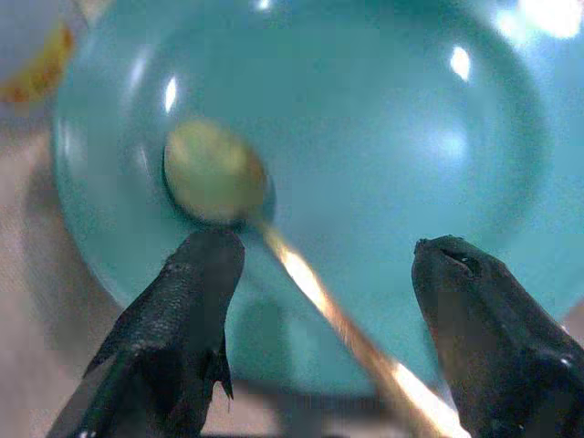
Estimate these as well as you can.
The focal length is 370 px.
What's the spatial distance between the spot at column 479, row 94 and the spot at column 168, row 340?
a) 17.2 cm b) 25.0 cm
a

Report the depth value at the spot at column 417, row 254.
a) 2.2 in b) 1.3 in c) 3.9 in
c

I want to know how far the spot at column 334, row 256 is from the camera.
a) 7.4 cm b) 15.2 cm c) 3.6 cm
b

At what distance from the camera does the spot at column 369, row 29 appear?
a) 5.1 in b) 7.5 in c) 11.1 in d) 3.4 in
b

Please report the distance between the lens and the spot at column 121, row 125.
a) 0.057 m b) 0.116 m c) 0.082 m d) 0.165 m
d

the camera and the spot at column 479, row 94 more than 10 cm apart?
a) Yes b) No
a

